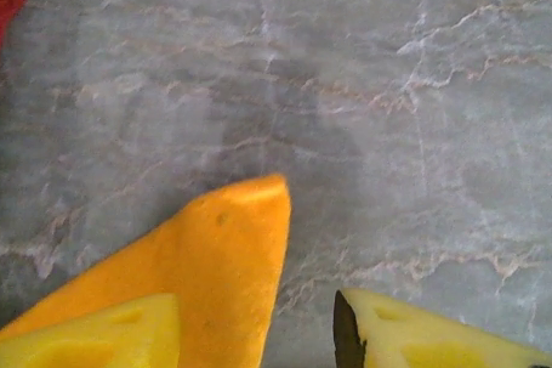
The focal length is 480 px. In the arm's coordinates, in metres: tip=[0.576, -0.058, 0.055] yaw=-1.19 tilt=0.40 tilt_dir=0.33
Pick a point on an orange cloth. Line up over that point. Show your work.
Orange cloth: pixel (215, 255)
Going straight down, the gripper lands at: (250, 282)
Error right in the picture ≈ -0.008 m
Error up in the picture ≈ 0.007 m
Picture right, in the arm's axes = (cos(yaw), sin(yaw)) = (cos(-1.19), sin(-1.19)) = (0.372, -0.928)
Picture up, in the arm's axes = (-sin(yaw), cos(yaw)) = (0.928, 0.372)
Move = error right × picture right + error up × picture up = -0.008 × (0.372, -0.928) + 0.007 × (0.928, 0.372) = (0.004, 0.010) m
New position = tip + move = (0.576, -0.058) + (0.004, 0.010) = (0.580, -0.048) m
Length of the move = √(0.004² + 0.010²) = 0.011 m
Lined up to begin with (within 0.02 m)? 0.011 < 0.02, so yes
